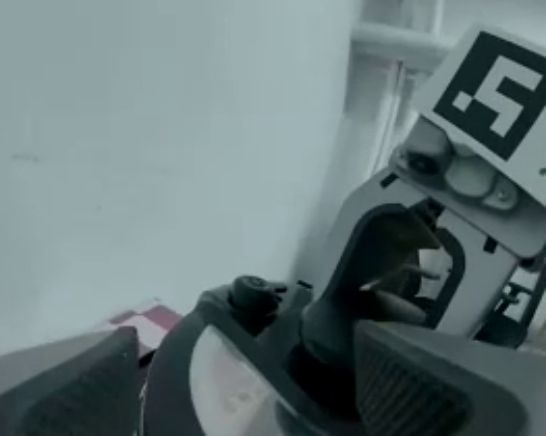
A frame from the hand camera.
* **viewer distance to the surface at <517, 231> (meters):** 0.134
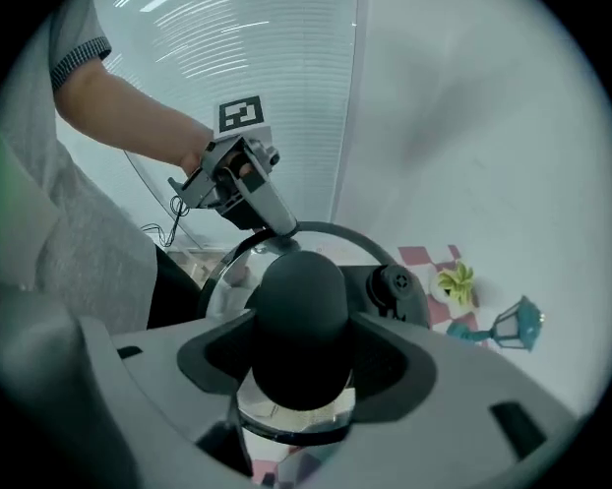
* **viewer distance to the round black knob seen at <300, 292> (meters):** 0.097
